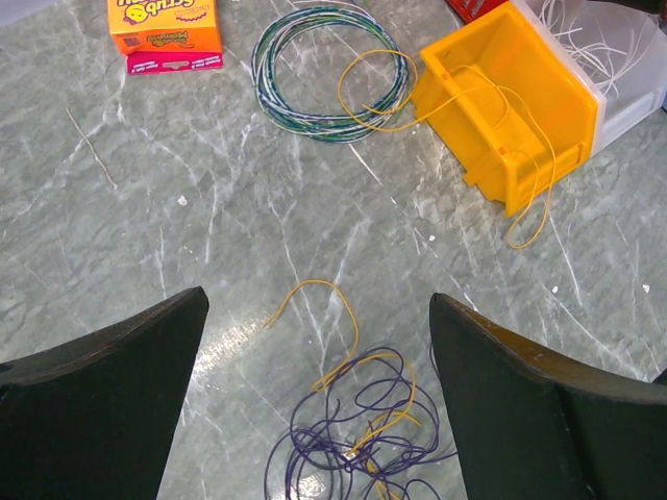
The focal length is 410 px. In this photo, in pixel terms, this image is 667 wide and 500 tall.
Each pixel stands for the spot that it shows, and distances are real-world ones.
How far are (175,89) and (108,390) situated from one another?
42.1 centimetres

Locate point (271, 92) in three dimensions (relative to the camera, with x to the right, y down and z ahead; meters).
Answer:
(-0.065, -0.173, 0.438)

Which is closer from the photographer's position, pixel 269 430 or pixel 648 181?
pixel 269 430

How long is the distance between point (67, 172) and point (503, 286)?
0.459m

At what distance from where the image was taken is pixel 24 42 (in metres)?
0.428

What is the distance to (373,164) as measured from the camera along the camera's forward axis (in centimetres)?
43.9

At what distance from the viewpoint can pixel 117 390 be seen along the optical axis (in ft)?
0.296

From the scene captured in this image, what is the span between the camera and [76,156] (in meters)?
0.408

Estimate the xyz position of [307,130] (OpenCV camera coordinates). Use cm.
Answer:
(-2.6, -13.0, 43.6)

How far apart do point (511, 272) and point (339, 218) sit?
19.0 cm

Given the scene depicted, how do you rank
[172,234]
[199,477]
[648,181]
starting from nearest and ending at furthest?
[199,477] → [172,234] → [648,181]

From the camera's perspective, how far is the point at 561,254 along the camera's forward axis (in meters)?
0.439

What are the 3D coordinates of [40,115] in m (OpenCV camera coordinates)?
(-0.299, -0.141, 0.413)

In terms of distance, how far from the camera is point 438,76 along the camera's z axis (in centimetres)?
38.0

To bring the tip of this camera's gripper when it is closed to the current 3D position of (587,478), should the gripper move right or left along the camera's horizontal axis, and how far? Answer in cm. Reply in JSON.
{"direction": "right", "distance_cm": 4.5}

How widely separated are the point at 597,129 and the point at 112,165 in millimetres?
494

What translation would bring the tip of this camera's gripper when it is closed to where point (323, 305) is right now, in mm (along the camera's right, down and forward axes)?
(-2, 34, 252)

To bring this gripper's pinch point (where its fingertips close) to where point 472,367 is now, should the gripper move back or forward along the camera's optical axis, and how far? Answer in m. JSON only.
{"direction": "back", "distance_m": 0.045}

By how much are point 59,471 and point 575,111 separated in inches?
18.91

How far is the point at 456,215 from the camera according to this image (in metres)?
0.437

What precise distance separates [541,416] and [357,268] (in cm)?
34.3

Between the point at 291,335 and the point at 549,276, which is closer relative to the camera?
the point at 291,335

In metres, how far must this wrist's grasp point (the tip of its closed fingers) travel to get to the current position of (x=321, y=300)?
0.255

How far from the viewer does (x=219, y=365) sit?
0.379 m

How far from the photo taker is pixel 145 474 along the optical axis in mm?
104

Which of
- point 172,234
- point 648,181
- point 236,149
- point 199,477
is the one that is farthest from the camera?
point 648,181

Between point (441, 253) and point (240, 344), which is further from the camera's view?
point (441, 253)
